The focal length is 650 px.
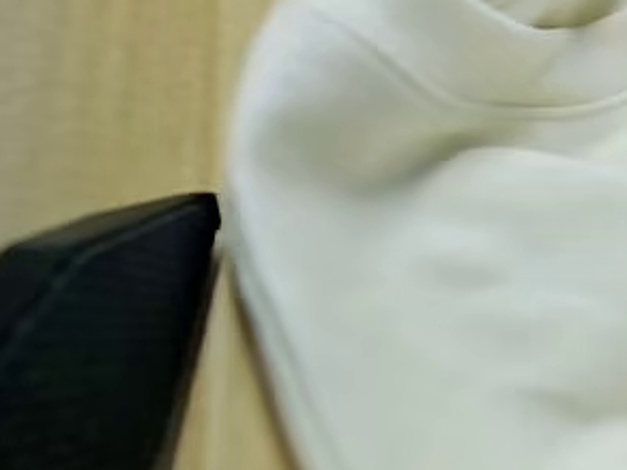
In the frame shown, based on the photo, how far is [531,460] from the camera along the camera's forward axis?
9.9 centimetres

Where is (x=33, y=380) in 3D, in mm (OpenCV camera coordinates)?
(-25, 13, 66)

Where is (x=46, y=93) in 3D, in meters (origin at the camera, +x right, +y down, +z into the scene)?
(-0.040, -0.022, 0.103)

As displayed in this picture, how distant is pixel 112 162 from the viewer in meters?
0.104

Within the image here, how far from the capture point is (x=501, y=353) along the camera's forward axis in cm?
10.2

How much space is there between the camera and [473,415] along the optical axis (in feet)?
0.320

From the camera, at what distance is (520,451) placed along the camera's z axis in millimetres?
99

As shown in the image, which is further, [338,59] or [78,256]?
[338,59]

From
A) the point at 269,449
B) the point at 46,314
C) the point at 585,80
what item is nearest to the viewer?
the point at 46,314

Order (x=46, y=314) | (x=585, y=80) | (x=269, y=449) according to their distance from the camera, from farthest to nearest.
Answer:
(x=585, y=80)
(x=269, y=449)
(x=46, y=314)

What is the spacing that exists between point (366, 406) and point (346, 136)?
4.0 cm

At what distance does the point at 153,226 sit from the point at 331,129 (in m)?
0.031

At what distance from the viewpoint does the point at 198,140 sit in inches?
4.45

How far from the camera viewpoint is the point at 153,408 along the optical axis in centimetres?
8.8

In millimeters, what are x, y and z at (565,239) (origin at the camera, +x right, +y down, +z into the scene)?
(45, 1, 113)

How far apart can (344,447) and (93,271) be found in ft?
0.133

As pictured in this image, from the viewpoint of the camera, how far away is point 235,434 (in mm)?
92

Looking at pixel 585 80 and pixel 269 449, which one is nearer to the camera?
pixel 269 449

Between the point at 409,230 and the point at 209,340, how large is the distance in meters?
0.035

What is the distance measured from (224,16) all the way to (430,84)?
0.044 m

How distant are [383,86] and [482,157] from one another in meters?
0.026

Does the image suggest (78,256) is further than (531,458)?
No

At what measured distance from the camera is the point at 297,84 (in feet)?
0.321
